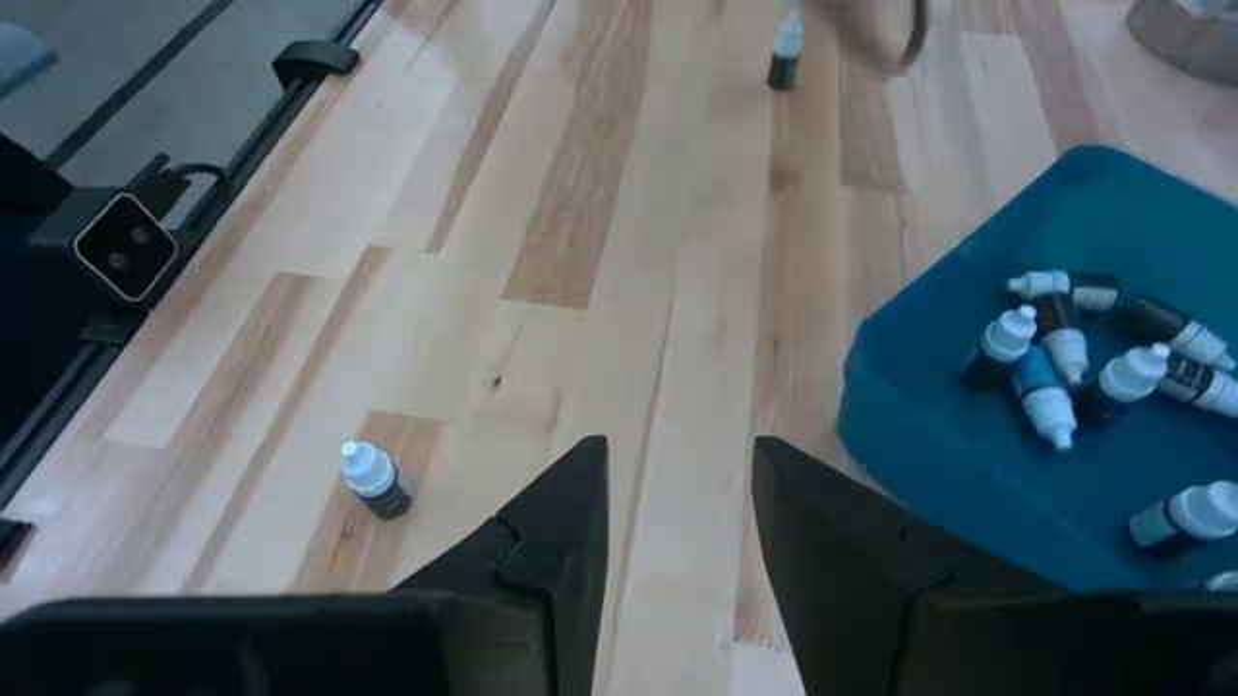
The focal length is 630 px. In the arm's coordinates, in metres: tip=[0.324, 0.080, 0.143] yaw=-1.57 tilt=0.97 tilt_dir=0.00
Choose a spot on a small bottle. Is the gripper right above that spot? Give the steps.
Small bottle: pixel (368, 466)
Spot straight below the gripper: (648, 641)
Error right in the picture ≈ -0.108 m
Error up in the picture ≈ 0.055 m
Picture right, in the arm's axes = (cos(yaw), sin(yaw)) = (cos(-1.57), sin(-1.57)) = (0.001, -1.000)
Picture up, in the arm's axes = (-sin(yaw), cos(yaw)) = (1.000, 0.001)
Move = error right * picture right + error up * picture up = -0.108 * (0.001, -1.000) + 0.055 * (1.000, 0.001) = (0.055, 0.108) m
New position = tip + move = (0.324, 0.080) + (0.055, 0.108) = (0.379, 0.188) m
Distance to move = sqrt(0.055^2 + 0.108^2) = 0.121 m
Lined up (within 0.02 m)? 0.121 >= 0.02, so no
